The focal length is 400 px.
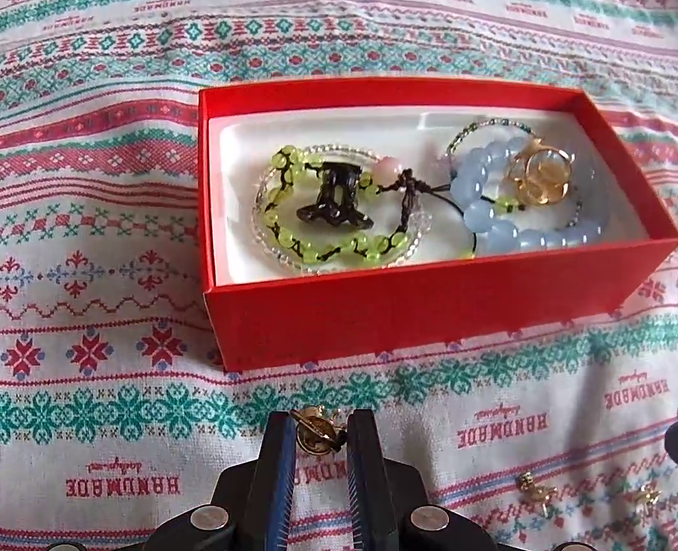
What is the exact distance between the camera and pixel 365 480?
89 millimetres

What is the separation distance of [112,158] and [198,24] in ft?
0.359

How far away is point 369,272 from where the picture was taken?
132 millimetres

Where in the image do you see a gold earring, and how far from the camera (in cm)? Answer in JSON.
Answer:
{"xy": [317, 430], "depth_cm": 12.0}

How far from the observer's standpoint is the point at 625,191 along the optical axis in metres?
0.184

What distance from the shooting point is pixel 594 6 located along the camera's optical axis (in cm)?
35.0

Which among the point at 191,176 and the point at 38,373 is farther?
the point at 191,176

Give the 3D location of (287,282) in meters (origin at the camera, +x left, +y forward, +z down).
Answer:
(0.014, 0.128, 0.002)

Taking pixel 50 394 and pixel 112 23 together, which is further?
pixel 112 23

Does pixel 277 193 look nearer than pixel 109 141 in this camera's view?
Yes

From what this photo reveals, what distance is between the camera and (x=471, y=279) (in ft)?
0.477

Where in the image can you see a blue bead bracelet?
[514, 232]

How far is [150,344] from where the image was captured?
6.33 inches

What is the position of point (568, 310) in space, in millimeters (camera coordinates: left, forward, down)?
(-97, 184, 14)

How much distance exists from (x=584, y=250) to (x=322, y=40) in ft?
0.634

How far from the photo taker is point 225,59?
248 millimetres

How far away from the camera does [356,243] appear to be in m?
0.156

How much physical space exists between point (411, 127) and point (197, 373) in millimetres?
131

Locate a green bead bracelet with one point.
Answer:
(320, 248)

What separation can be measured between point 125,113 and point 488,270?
0.614ft
